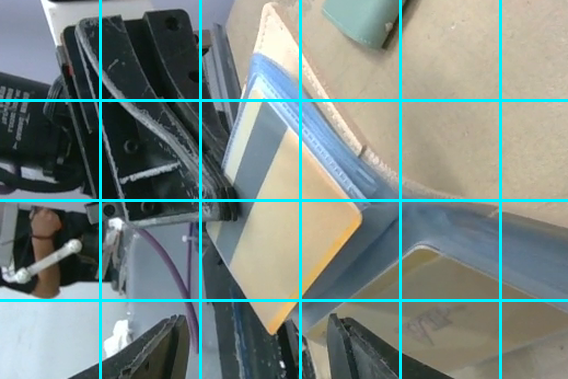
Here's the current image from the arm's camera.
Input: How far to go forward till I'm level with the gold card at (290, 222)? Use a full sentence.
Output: Looking down the gripper's axis, the fingertips are behind the gold card at (290, 222) by 27 mm.
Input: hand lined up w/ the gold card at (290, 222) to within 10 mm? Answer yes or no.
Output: No.
